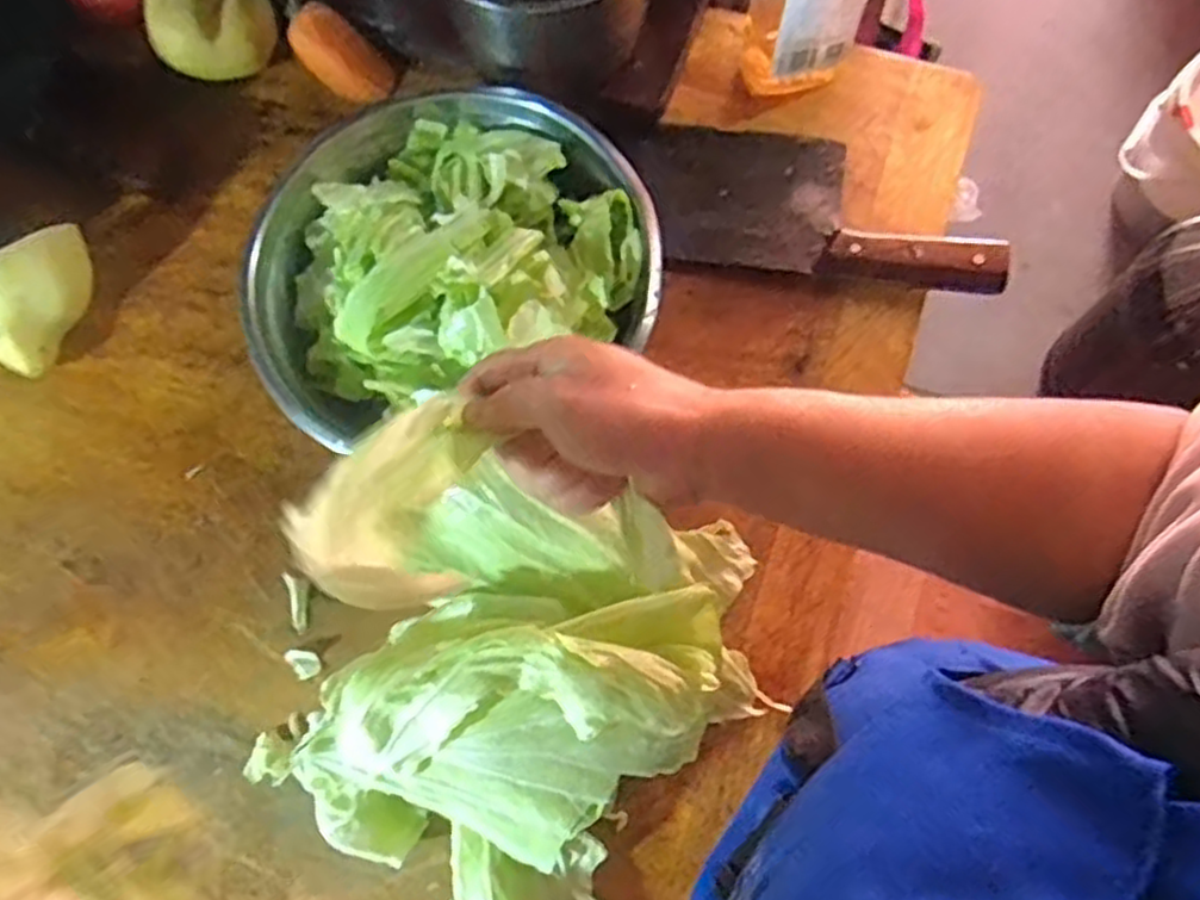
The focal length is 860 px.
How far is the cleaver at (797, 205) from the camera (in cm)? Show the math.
Opposite edges: (598, 123), (1007, 282)
Physical size: about 28.7 cm
Size in pixels = sqrt((1007 - 598)^2 + (282 - 123)^2) = 439 px
Distance = focal length * physical size / size in pixels = 860 * 28.7 / 439 = 56.2 cm
